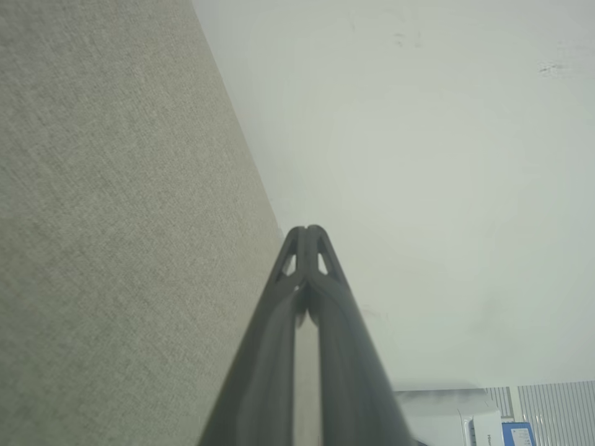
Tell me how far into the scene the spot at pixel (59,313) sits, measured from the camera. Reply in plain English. The camera is 15.0 cm from the spot at pixel (59,313).
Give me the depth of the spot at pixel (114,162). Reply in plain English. Its depth is about 19.1 cm.
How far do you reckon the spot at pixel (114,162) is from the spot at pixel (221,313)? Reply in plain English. Around 15.6 cm, point to point.
